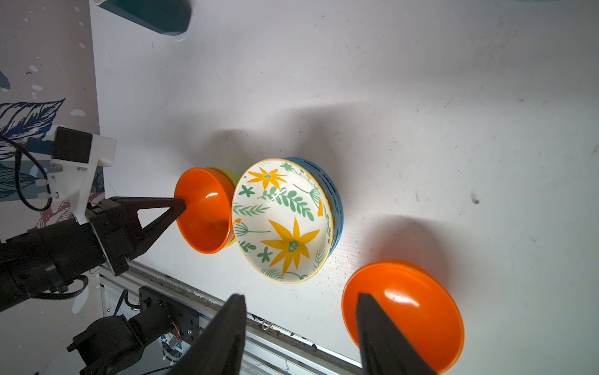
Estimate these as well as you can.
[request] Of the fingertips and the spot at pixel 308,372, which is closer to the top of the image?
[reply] the fingertips
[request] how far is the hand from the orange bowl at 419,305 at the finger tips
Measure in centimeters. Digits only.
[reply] 20.4
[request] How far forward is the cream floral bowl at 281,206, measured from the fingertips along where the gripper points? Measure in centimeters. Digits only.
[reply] 16.5
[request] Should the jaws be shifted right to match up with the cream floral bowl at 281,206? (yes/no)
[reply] no
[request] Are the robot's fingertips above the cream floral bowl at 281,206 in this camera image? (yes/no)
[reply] no
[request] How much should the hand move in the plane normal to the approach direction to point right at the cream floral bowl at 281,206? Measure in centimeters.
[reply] left by 2.4 / down by 5.3
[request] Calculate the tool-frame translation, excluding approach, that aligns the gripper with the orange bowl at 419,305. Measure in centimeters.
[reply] right by 13.2 / down by 12.7
